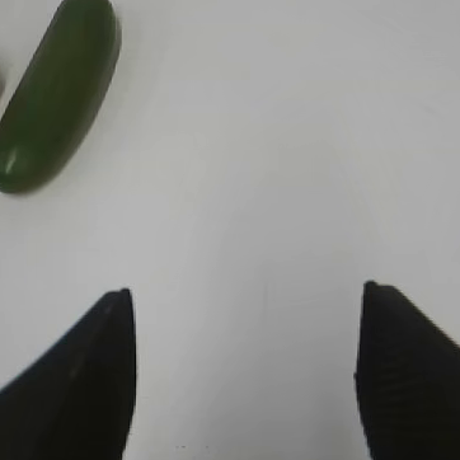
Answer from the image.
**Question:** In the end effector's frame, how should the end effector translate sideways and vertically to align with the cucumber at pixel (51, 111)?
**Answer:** Left: 11.8 centimeters, down: 3.9 centimeters.

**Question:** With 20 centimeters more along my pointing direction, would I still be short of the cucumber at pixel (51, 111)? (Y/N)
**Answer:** Y.

